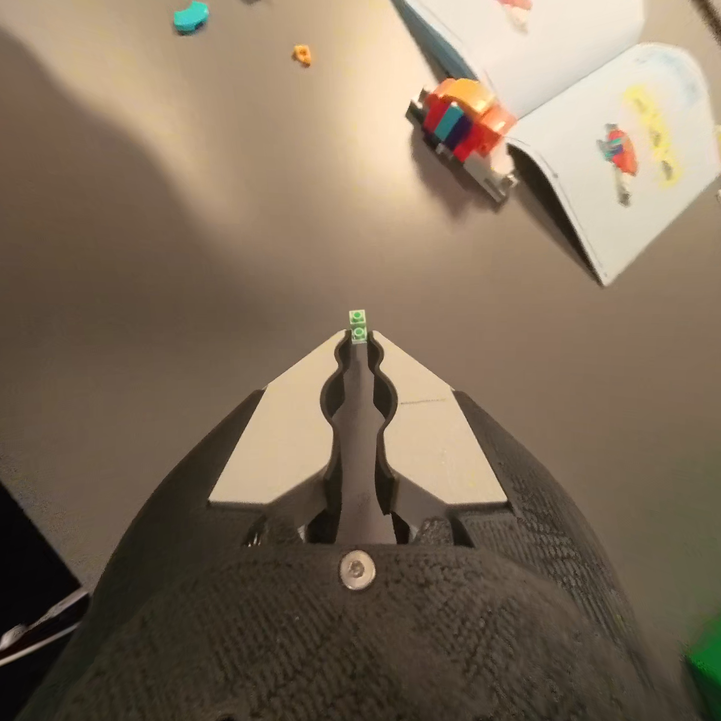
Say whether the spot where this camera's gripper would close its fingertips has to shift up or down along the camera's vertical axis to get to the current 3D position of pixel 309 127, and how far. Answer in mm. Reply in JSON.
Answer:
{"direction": "up", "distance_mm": 117}

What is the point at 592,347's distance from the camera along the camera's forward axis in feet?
0.640

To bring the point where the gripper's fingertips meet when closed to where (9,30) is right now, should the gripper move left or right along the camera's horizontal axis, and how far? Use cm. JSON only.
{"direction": "left", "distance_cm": 16.2}

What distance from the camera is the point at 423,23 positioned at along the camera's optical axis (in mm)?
188

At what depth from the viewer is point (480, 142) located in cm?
17.0

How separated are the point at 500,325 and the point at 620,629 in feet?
0.509

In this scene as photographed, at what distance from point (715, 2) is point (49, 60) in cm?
51.2

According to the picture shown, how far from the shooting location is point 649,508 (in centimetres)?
19.0

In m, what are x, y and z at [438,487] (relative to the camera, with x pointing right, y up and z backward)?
(0.017, -0.028, -0.067)

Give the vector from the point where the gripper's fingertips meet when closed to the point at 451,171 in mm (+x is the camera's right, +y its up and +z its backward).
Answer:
(57, 103, -34)

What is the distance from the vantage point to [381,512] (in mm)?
154

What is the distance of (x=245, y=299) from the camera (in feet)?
0.495

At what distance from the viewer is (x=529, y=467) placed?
0.071 meters

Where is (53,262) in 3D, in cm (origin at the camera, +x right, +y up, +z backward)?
(-13.6, 4.3, -13.4)

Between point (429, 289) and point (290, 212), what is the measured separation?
0.087m

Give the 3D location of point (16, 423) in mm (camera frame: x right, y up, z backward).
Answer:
(-142, -26, -125)

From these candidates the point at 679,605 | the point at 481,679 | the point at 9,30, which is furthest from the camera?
the point at 679,605

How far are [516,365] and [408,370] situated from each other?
0.354 feet

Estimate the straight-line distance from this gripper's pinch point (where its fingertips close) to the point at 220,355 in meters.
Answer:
0.068

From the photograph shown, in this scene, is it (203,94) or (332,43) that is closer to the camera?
(203,94)

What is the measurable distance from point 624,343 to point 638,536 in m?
0.121

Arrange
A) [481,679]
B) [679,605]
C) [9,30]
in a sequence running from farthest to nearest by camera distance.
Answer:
[679,605]
[9,30]
[481,679]

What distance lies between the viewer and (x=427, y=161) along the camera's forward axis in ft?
0.603

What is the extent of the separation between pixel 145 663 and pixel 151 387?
0.120m

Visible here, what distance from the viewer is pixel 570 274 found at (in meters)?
0.198

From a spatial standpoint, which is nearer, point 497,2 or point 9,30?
point 9,30

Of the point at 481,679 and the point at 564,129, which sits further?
the point at 564,129
